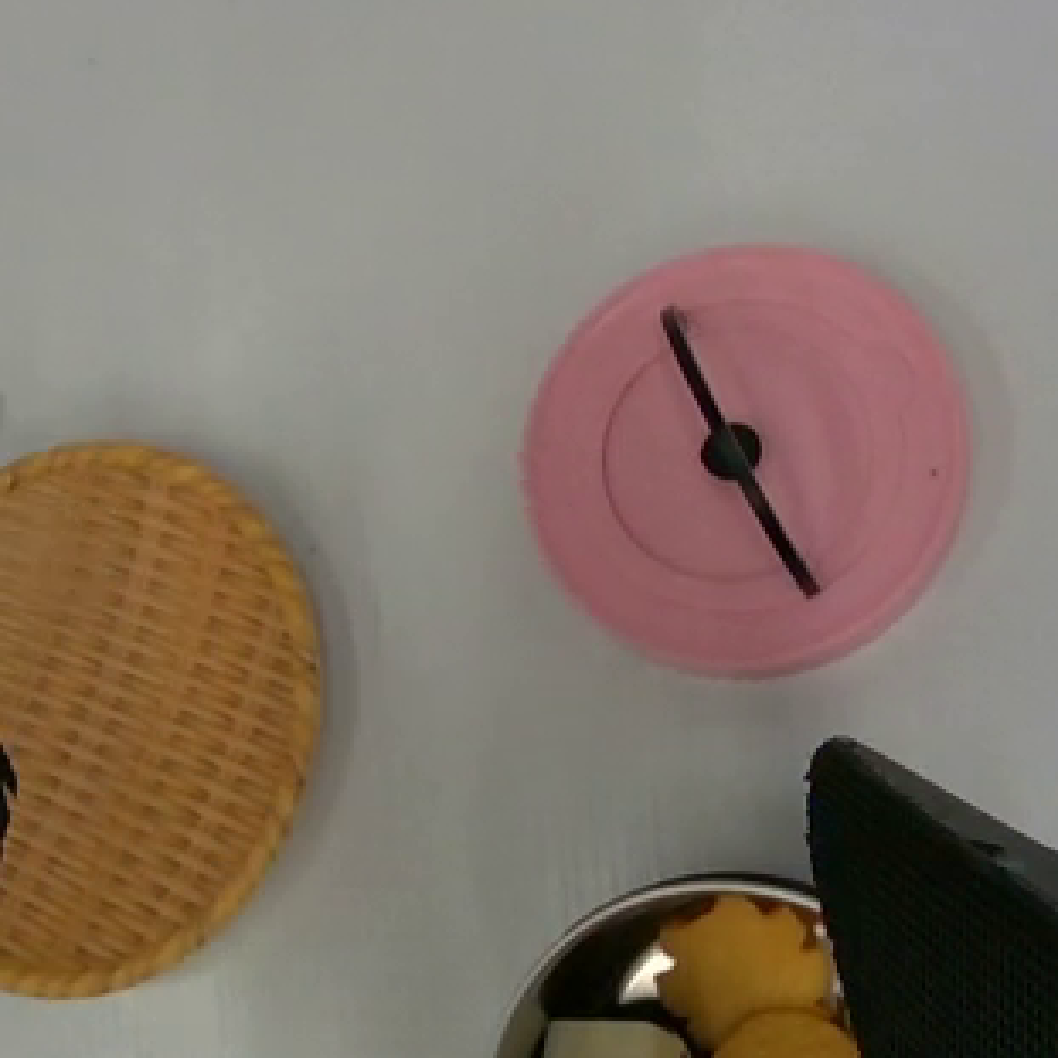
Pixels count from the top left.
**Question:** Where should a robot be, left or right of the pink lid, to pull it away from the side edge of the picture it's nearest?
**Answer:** left

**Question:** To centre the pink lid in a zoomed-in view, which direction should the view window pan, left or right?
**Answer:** right

